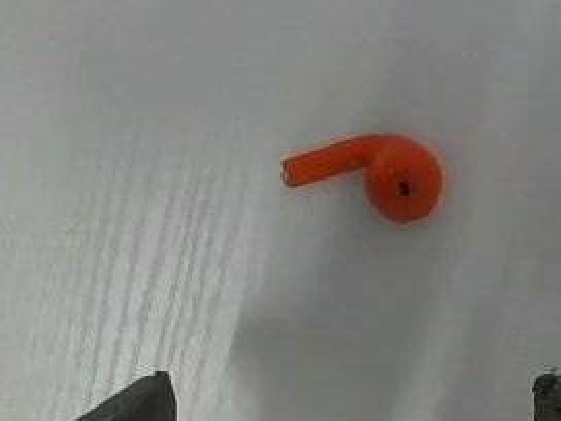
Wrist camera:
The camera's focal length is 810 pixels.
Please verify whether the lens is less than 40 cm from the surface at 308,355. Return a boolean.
true
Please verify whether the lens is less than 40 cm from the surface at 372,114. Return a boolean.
true
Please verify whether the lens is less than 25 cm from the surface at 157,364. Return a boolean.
true
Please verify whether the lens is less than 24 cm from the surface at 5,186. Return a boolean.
true
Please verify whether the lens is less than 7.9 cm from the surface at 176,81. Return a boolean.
false
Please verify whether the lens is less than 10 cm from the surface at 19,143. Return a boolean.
false
